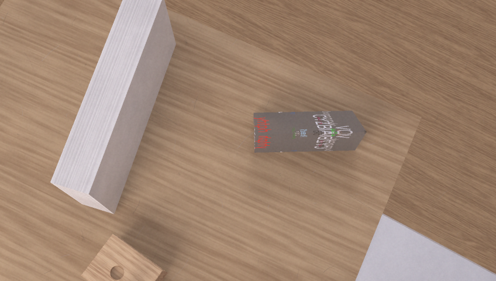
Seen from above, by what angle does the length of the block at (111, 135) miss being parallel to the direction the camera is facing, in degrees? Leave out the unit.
17
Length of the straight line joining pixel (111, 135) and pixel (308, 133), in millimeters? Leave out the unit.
191
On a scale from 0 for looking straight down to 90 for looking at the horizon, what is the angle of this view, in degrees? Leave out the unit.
16
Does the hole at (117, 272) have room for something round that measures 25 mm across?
no
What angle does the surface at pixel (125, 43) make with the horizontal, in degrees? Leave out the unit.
0
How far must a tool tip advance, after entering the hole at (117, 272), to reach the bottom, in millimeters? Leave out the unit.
5
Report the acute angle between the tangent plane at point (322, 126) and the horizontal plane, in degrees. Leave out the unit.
57
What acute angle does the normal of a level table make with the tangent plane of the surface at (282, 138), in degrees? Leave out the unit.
0
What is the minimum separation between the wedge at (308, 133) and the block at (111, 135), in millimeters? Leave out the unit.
109
